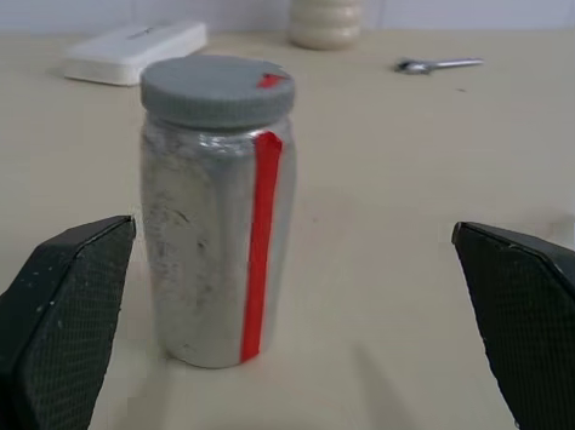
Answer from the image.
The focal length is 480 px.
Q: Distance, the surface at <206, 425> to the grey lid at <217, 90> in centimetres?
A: 11.6 cm
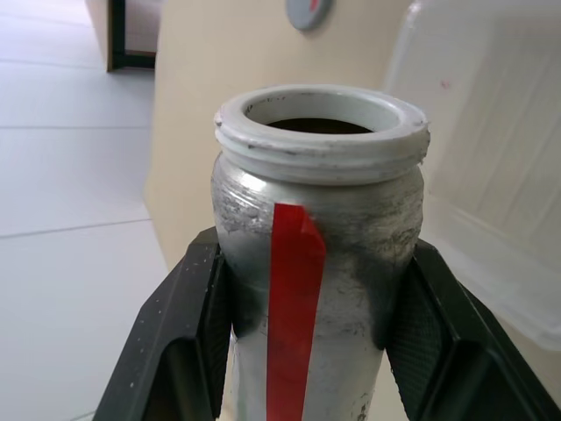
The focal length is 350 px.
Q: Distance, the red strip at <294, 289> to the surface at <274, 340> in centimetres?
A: 1.5 cm
